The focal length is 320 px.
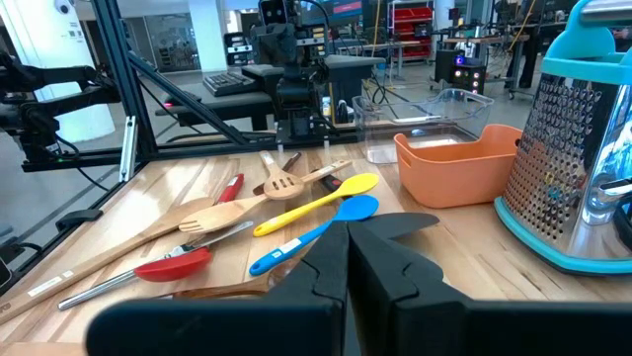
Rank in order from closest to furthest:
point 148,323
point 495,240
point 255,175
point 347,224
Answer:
point 148,323 → point 347,224 → point 495,240 → point 255,175

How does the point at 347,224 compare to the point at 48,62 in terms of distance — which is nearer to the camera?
the point at 347,224

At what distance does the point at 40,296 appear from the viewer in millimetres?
347

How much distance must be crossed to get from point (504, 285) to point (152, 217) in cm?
48.6

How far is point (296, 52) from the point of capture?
549mm

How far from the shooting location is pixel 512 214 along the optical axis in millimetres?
397

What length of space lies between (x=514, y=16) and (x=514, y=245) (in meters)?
5.36

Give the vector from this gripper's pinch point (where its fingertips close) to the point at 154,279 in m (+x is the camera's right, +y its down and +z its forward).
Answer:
(-0.173, 0.081, 0.211)

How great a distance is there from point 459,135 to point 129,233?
0.58 metres

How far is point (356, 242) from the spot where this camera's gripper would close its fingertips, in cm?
2.4

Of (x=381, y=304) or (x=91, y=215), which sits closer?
(x=381, y=304)

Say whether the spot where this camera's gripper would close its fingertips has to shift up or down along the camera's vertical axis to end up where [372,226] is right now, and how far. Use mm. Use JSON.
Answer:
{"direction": "down", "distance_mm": 40}

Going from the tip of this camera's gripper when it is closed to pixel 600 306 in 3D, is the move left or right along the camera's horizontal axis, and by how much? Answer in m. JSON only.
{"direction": "right", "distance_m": 0.020}

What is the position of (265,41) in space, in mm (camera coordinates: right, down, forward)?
(-80, -216, 498)

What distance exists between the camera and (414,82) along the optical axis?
5.27 meters

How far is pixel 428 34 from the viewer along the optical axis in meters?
5.03

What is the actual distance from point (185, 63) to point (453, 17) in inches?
168.06

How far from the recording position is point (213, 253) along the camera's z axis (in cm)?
40.6

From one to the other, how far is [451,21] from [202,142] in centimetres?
535.4

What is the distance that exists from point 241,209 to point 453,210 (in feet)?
1.00

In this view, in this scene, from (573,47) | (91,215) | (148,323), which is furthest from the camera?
(91,215)

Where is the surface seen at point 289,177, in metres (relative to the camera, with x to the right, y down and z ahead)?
(-0.043, -0.003, 0.516)

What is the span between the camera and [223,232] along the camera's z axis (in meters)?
0.43

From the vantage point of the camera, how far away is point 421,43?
16.806ft

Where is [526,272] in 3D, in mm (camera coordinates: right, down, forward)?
(225, 99, 341)

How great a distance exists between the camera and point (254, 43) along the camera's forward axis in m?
0.53

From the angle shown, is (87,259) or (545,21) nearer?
(87,259)
